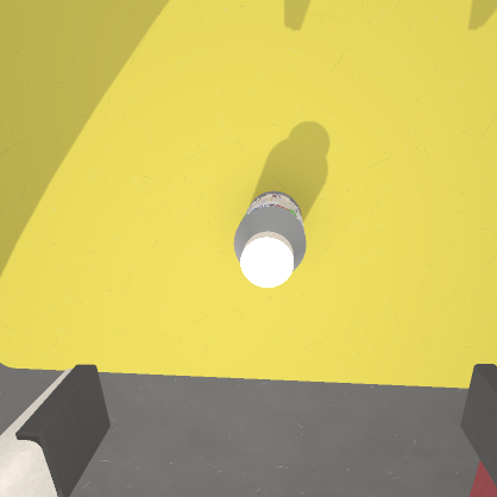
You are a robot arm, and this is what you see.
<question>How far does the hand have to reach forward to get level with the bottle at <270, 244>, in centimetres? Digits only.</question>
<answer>11.6</answer>
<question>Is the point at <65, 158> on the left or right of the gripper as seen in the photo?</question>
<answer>left</answer>
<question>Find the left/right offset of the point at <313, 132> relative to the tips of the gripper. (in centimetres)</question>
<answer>right: 2.3</answer>
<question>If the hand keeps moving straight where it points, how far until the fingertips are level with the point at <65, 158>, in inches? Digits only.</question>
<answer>9.2</answer>
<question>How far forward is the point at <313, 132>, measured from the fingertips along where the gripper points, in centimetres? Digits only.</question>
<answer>23.1</answer>
